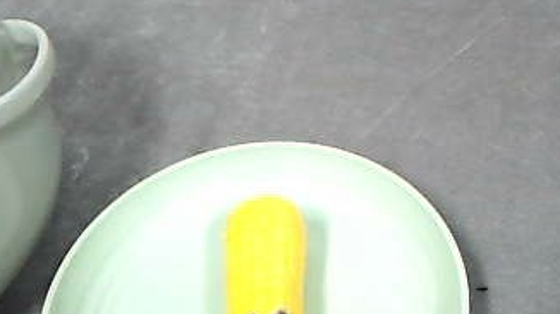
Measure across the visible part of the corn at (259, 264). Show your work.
Actual size ≈ 3.8 cm
Edges: (225, 264), (306, 264)
Size in pixels = 306 − 225 = 81 px
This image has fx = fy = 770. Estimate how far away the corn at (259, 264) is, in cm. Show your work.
Distance from the camera = focal length × actual size / size in pixels = 770 × 3.8 / 81 = 36.1 cm
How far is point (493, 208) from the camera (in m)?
0.404
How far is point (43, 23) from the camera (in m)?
0.584
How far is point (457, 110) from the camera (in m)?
0.455
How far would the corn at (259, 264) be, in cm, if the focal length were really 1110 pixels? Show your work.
Distance from the camera = focal length × actual size / size in pixels = 1110 × 3.8 / 81 = 52.1 cm
